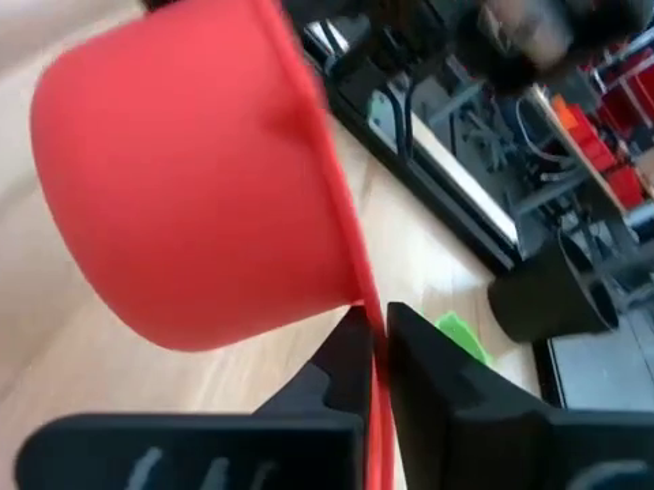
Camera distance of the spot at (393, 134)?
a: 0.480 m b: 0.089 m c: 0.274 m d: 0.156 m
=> a
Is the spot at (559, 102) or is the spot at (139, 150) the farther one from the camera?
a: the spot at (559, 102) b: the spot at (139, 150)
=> a
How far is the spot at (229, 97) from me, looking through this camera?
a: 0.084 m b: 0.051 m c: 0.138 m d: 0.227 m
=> a
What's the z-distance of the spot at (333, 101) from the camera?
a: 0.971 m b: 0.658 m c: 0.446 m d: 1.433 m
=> c
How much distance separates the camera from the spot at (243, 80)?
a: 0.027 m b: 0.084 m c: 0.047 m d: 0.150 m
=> b
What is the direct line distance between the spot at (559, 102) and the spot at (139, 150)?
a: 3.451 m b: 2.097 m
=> a
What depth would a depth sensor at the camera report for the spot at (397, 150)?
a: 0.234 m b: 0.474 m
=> b
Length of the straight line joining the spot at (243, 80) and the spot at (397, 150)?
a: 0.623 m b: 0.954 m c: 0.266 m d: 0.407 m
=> d
